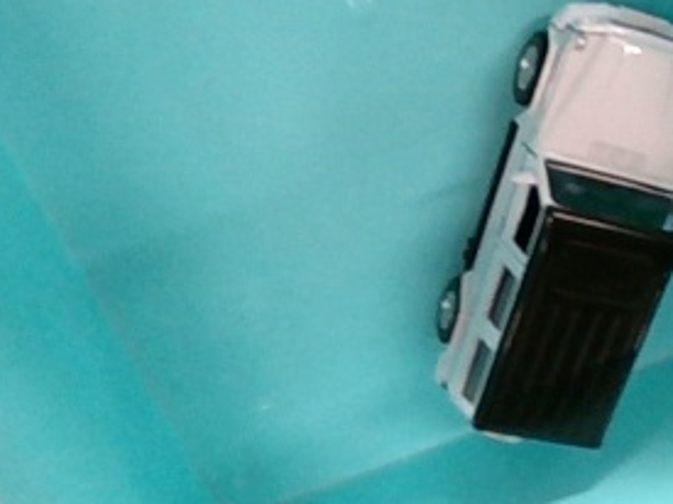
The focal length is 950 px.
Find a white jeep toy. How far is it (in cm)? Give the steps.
Pixel: (549, 304)
Endpoints: (511, 435), (645, 16)
Size in pixels = √((645 - 511)² + (435 - 16)²) = 440 px
Actual size ≈ 12.8 cm
Distance from the camera = focal length × actual size / size in pixels = 950 × 12.8 / 440 = 27.6 cm
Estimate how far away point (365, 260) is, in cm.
30.6
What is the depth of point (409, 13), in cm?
27.3
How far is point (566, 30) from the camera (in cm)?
26.2
